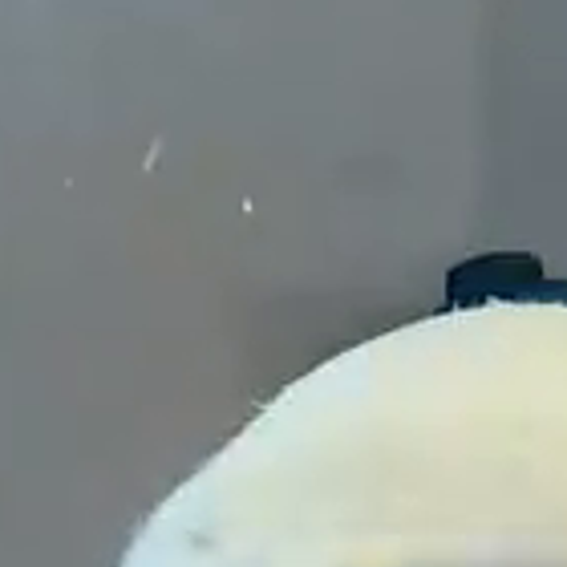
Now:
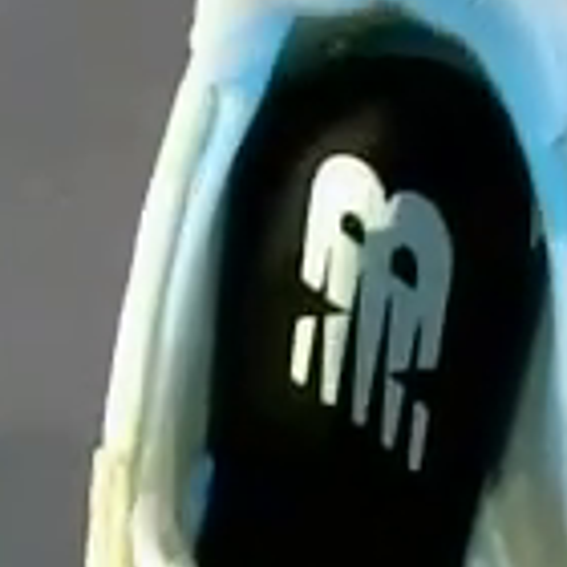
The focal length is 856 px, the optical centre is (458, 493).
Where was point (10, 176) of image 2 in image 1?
out of view
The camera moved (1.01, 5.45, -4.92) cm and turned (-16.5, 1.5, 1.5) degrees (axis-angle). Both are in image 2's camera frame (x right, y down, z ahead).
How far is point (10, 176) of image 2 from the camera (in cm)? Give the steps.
Same point in image 1: out of view, so can't triangulate
Depth by eye ≈ 18.8 cm
